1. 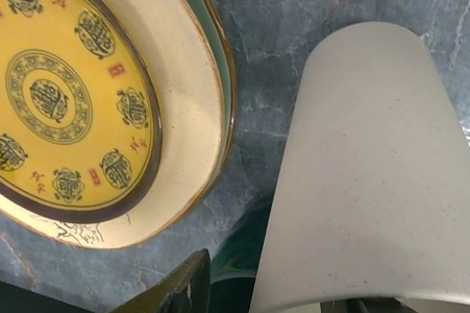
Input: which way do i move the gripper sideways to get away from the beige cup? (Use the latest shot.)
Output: Left.
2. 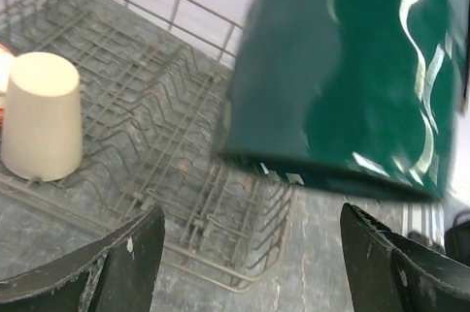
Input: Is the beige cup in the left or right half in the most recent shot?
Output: Left.
